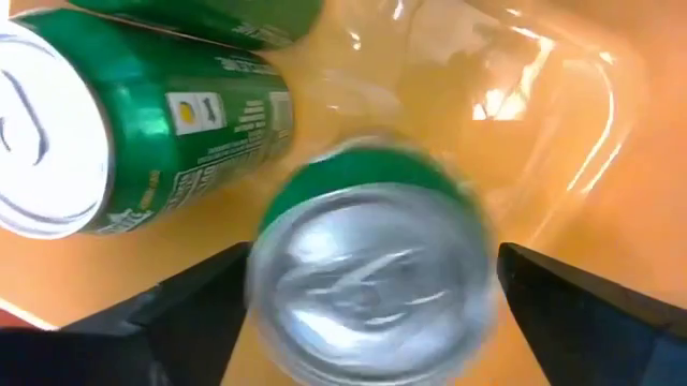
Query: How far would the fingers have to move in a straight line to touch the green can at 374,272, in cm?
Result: 2.2cm, roughly.
